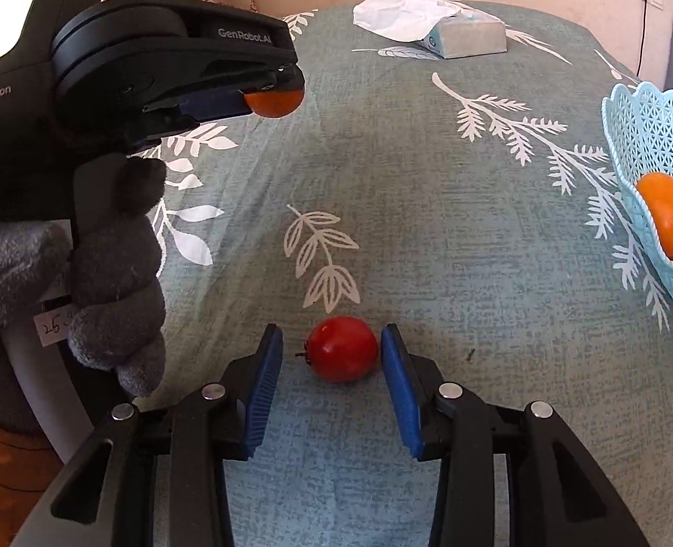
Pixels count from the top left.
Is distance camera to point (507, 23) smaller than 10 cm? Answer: no
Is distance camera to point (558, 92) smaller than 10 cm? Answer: no
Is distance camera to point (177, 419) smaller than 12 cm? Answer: yes
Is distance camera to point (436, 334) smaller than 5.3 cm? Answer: no
